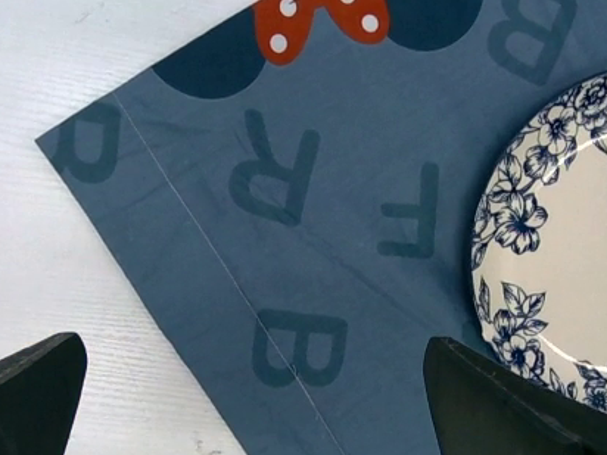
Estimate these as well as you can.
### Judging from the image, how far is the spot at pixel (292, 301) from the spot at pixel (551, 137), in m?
Looks like 0.178 m.

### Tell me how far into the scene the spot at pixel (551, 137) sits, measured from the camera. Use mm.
Somewhere near 346 mm.

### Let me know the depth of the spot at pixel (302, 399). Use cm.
The spot at pixel (302, 399) sits about 33.7 cm away.

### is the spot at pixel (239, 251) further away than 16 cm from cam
yes

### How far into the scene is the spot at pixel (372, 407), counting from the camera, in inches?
I'd say 13.5 in.

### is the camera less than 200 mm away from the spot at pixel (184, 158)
no

